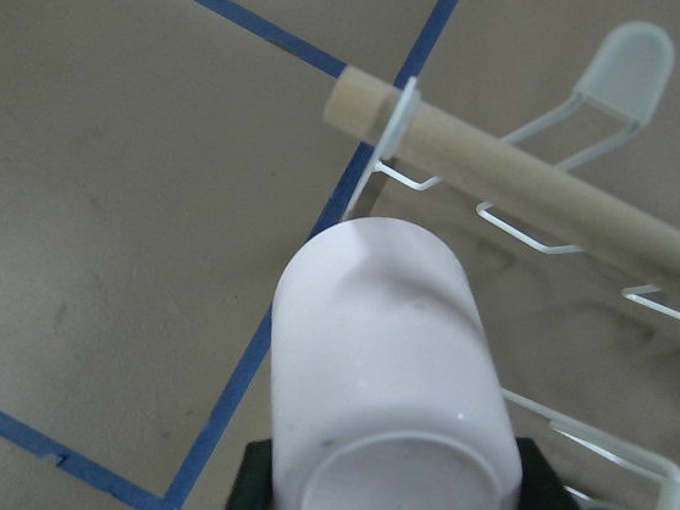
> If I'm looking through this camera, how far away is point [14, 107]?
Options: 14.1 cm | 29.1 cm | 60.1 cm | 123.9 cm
29.1 cm
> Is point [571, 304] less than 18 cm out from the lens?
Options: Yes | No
No
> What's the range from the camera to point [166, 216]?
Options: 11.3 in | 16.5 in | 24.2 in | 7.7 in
11.3 in
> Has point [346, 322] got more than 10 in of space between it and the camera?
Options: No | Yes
No
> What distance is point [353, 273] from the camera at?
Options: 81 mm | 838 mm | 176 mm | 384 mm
176 mm
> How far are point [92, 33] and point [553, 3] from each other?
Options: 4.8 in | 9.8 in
9.8 in
